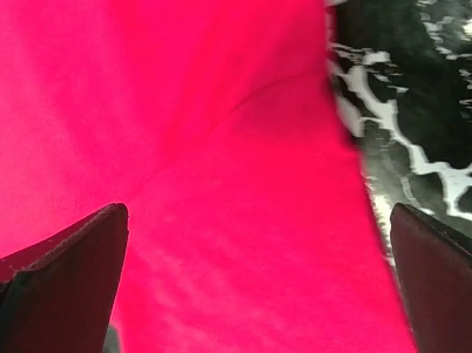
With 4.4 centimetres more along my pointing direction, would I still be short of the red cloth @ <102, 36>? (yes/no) Yes.
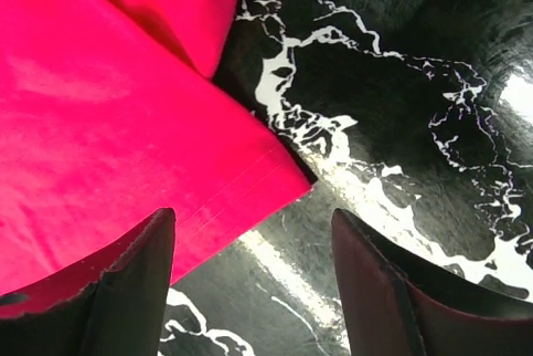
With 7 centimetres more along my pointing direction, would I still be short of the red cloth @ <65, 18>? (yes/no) Yes.
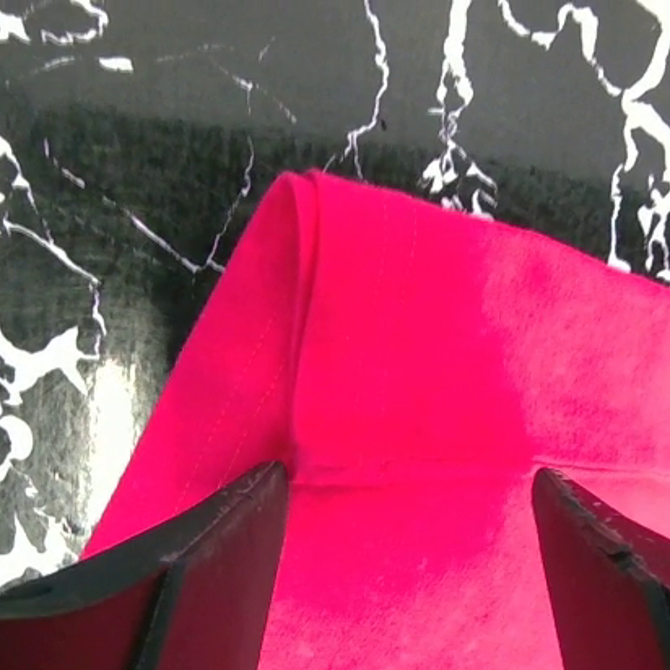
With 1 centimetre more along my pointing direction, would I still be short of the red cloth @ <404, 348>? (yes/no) Yes.
